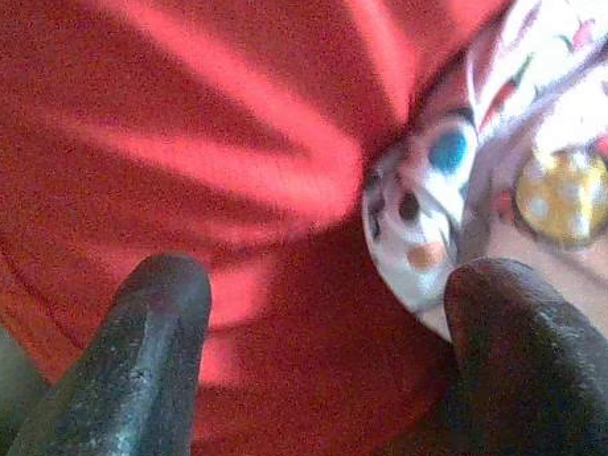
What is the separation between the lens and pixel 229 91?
20.7 centimetres

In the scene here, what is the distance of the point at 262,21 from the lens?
0.19 metres

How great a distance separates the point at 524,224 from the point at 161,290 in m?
0.32

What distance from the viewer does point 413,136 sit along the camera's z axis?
378mm

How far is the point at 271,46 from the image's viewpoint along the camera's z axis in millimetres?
202

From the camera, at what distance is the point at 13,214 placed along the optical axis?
21.6 cm

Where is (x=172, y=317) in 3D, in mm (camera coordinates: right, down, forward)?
(-19, 13, 76)

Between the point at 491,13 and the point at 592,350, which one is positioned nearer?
the point at 592,350

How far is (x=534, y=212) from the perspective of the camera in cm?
35.3

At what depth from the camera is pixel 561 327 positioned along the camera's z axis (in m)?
0.07

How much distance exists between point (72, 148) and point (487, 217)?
0.922 ft

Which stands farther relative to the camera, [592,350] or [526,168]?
[526,168]

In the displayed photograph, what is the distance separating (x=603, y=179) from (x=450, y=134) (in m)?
0.10

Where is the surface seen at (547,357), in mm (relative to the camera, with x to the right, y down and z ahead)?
(32, 17, 69)

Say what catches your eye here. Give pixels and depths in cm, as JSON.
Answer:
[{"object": "red pillow", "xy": [196, 94], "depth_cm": 19.7}]

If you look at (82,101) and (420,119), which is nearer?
(82,101)

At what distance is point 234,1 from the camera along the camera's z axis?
0.571 ft

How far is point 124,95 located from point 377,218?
0.23m
